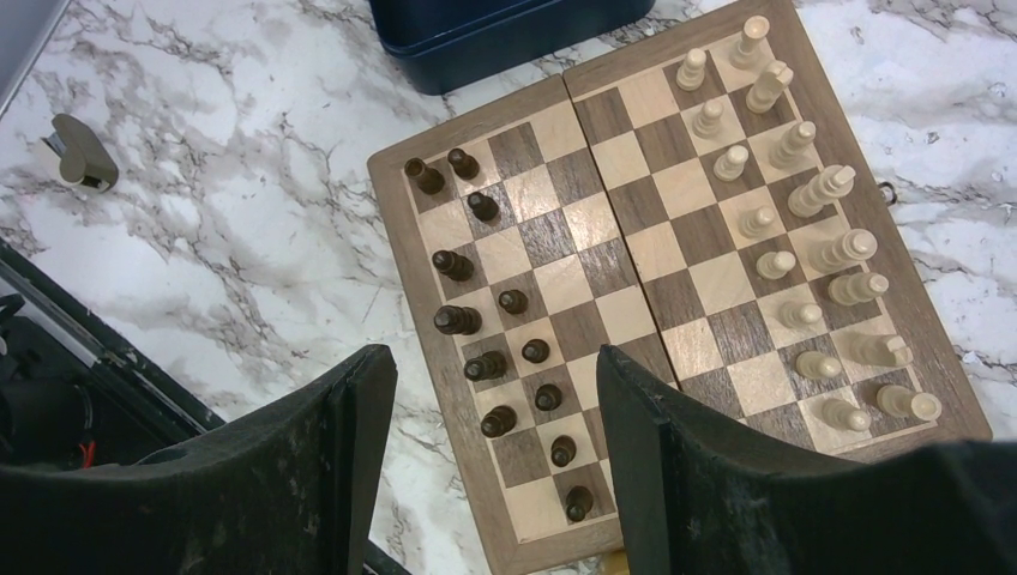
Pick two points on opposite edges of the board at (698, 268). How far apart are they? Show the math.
True size ≈ 28.7 cm
Edges: (425, 352), (888, 211)
Size in the image = √((888 − 425)² + (352 − 211)²) = 484 px
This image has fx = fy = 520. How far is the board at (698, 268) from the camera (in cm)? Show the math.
Depth = focal length × true size ÷ size in the image = 520 × 28.7 ÷ 484 = 30.8 cm
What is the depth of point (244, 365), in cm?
38.9
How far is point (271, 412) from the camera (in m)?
0.095
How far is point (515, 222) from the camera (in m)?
0.332
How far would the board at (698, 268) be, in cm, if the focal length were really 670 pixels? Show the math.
Depth = focal length × true size ÷ size in the image = 670 × 28.7 ÷ 484 = 39.7 cm
